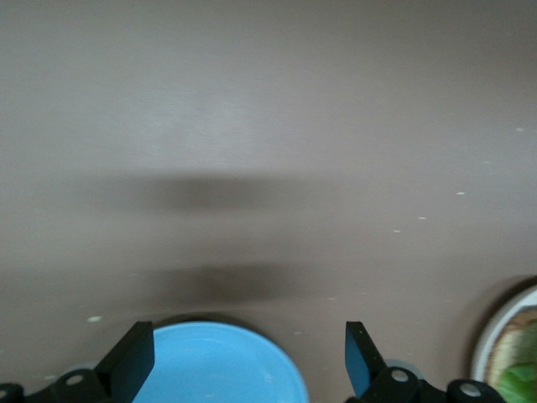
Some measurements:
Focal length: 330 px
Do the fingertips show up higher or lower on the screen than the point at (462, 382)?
higher
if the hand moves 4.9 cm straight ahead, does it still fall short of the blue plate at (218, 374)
yes
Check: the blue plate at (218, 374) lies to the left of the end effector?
yes
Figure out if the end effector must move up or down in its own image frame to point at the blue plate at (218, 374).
down
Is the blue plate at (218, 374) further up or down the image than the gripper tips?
down
